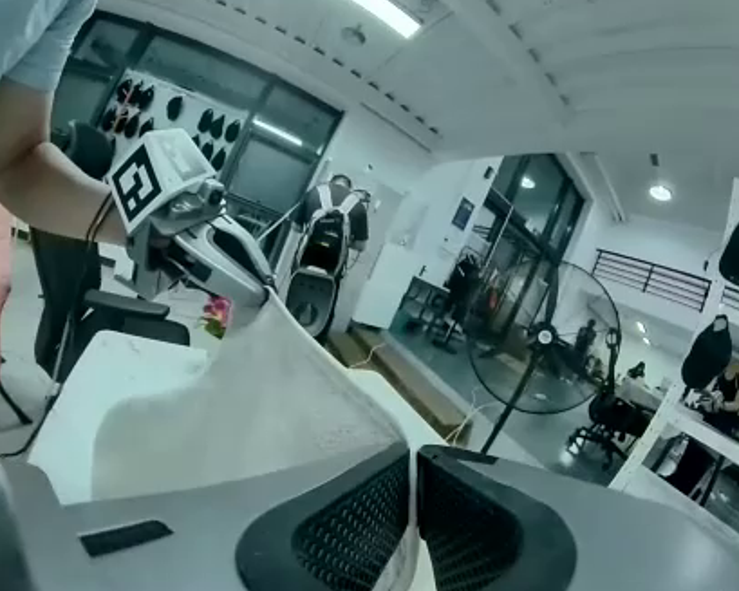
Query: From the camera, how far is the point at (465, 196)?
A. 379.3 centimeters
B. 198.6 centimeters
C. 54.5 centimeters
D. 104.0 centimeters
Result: A. 379.3 centimeters
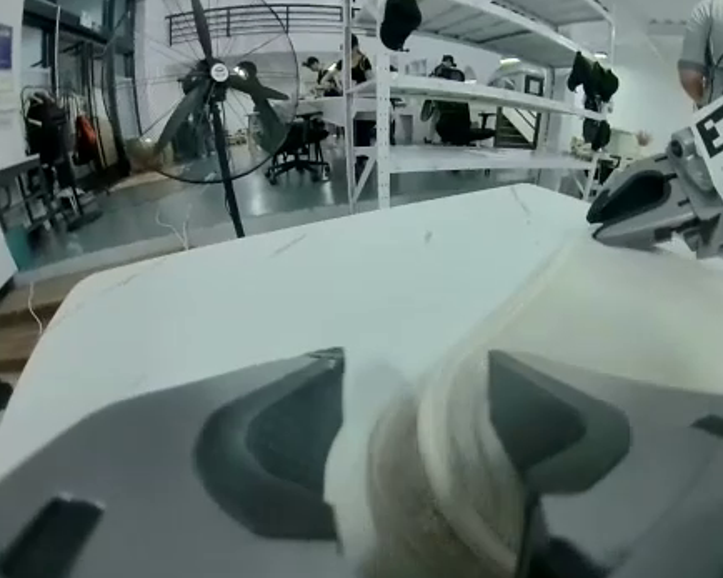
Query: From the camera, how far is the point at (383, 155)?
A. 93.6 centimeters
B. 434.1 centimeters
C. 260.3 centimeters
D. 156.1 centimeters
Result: A. 93.6 centimeters
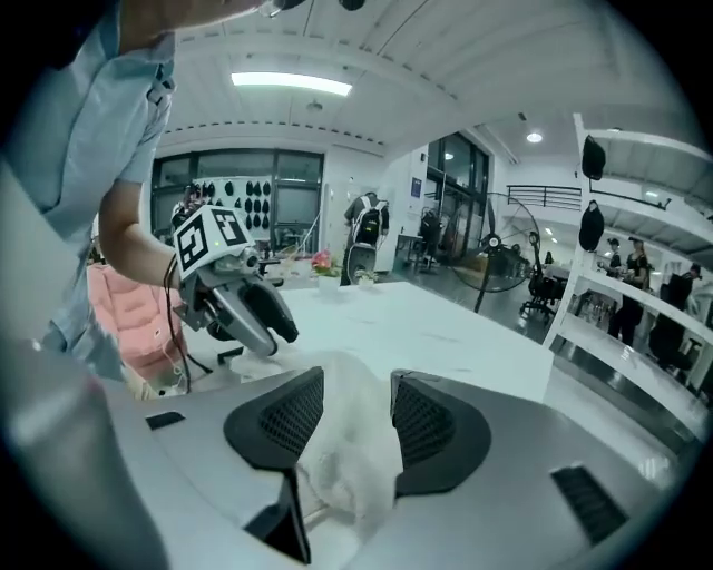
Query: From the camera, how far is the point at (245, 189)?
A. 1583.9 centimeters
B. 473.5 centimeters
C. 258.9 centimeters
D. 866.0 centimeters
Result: C. 258.9 centimeters
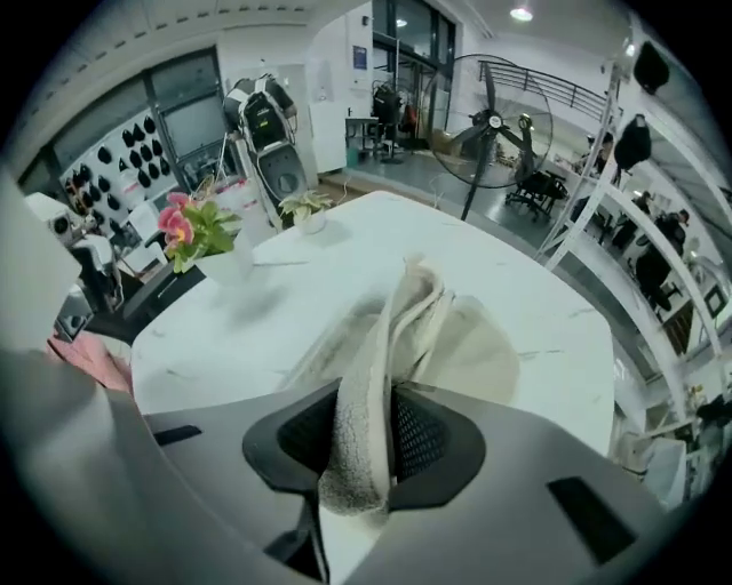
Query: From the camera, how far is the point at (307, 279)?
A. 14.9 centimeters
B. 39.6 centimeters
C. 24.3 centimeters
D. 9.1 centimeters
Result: C. 24.3 centimeters
